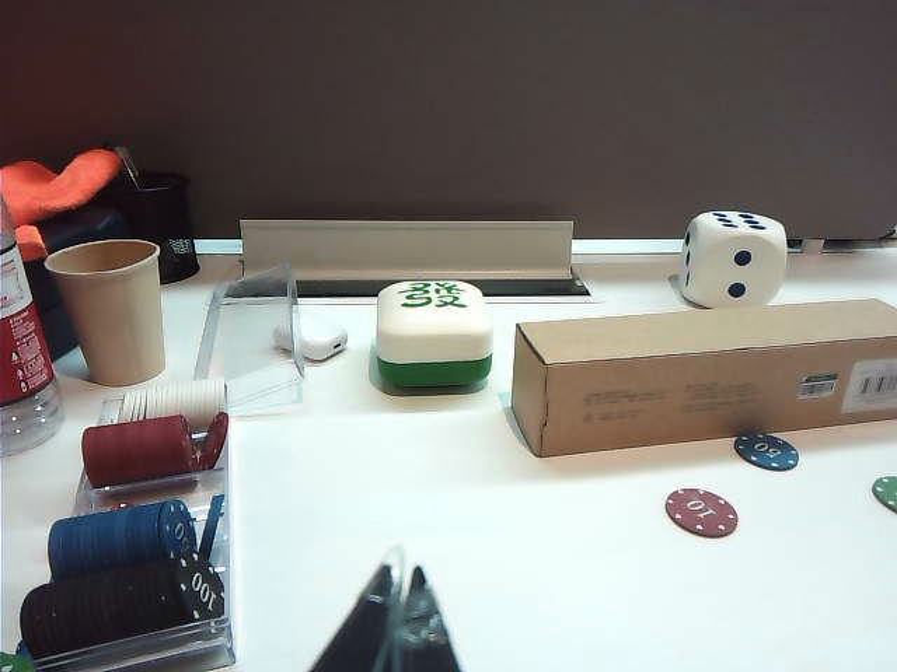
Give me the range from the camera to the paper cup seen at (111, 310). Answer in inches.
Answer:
17.7 in
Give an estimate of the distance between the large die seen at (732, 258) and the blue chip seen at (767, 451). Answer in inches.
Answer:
9.8 in
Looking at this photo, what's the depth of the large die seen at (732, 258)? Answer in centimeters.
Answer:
60.4 cm
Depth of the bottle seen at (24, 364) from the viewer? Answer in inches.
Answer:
15.3 in
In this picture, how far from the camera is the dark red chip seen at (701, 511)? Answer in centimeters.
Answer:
36.0 cm
